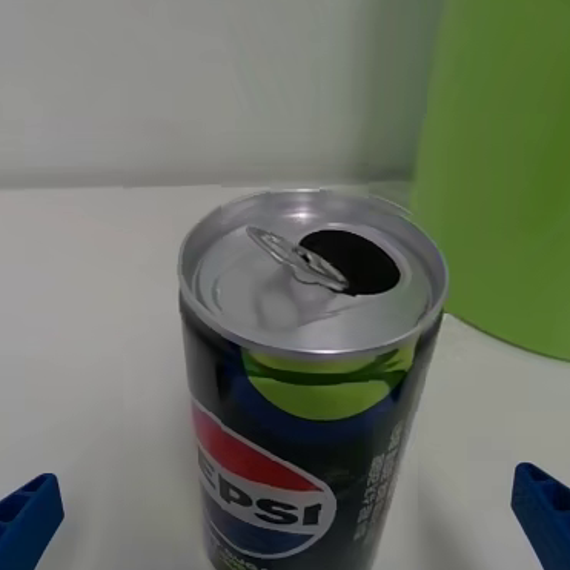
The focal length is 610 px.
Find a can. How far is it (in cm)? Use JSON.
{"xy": [309, 352], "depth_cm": 9.8}
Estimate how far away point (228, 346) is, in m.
0.102
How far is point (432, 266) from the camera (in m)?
0.119
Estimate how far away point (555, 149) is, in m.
0.198
